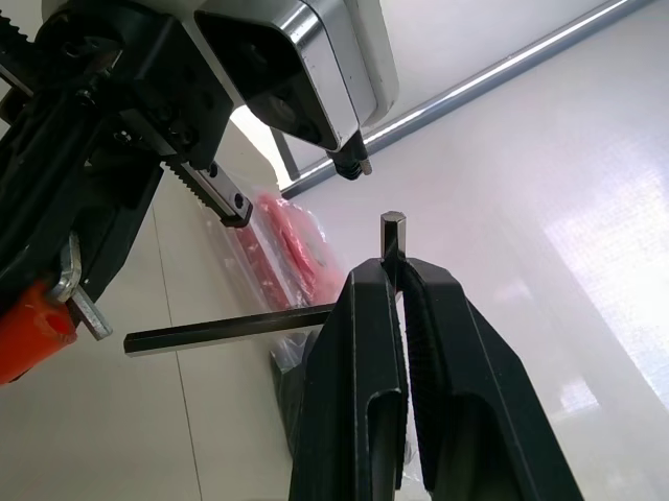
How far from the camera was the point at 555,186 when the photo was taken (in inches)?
30.41

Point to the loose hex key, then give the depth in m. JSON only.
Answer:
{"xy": [226, 328], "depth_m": 0.112}

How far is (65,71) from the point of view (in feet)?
0.349

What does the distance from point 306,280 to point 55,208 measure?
1.207 feet

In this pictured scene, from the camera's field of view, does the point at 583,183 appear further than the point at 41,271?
Yes

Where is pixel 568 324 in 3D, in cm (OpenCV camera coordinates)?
(40.8, 12.7, 70.0)

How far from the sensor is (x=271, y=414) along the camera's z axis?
1.349 feet

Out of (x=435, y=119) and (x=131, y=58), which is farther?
(x=435, y=119)

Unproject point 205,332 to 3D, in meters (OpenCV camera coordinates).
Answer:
(-0.035, 0.023, 0.113)

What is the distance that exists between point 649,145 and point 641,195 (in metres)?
0.099

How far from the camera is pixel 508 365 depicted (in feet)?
0.208

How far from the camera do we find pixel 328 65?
0.103 m

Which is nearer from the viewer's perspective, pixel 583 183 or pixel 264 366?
pixel 264 366

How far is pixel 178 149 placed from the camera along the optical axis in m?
0.121

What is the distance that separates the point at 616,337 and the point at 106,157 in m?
0.785

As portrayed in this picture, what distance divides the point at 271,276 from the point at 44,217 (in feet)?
1.098

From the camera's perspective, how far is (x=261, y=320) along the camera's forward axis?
0.372 ft

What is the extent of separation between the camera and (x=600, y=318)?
0.685 meters
